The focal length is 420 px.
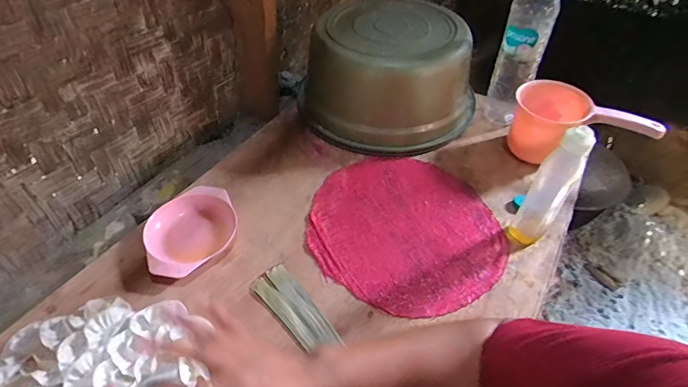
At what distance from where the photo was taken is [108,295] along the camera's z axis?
0.628 meters

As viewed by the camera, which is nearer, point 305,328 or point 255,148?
point 305,328

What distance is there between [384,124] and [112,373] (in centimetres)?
63.8

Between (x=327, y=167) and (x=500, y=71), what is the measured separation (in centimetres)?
42.2

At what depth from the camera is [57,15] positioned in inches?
25.04

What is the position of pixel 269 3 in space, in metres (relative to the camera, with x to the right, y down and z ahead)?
(-0.156, -0.396, 0.869)

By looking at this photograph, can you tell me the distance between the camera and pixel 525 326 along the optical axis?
0.423 meters

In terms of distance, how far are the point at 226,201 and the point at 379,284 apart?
1.026 ft

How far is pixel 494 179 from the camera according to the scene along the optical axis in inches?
32.38

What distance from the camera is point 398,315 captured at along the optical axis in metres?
0.627

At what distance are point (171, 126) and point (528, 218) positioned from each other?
75.8 cm

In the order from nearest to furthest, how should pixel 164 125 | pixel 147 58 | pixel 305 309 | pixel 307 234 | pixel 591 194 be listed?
pixel 305 309 < pixel 307 234 < pixel 147 58 < pixel 164 125 < pixel 591 194

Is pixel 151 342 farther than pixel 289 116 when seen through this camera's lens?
No

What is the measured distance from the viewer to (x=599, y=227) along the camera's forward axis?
1.879 meters

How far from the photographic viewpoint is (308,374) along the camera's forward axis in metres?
0.398

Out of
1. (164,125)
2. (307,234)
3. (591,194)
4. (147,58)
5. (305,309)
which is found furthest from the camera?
(591,194)

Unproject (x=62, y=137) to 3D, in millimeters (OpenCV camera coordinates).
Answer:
(-493, -98, 731)

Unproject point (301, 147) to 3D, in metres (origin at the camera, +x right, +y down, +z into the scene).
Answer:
(-0.091, -0.099, 0.892)

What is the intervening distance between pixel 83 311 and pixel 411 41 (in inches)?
28.41

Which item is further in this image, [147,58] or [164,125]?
[164,125]

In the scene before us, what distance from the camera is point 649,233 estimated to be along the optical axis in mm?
1798

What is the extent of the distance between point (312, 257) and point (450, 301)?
23.3 centimetres

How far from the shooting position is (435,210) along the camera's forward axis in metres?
0.765
